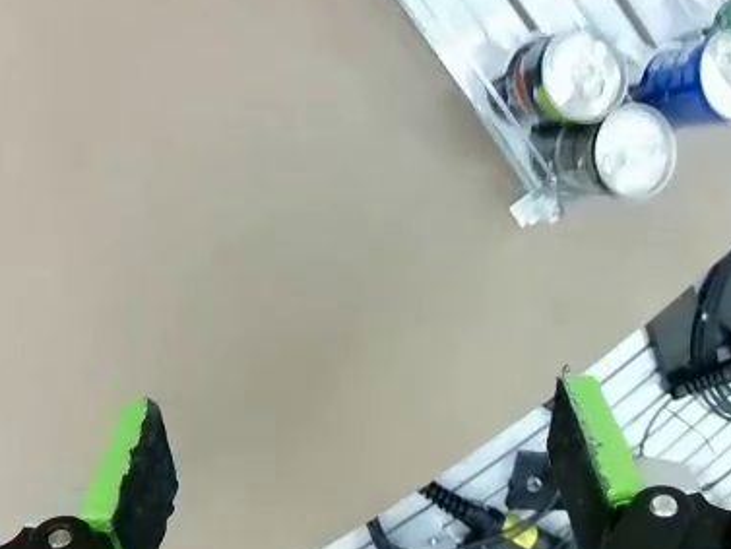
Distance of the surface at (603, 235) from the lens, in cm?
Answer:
50.6 centimetres
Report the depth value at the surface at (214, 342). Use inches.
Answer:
19.1 inches
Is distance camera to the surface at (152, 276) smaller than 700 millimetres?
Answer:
Yep
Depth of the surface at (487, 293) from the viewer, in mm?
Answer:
502 millimetres
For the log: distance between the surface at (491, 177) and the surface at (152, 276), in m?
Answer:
0.249 metres
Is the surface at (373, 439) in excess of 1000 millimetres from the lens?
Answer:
Nope
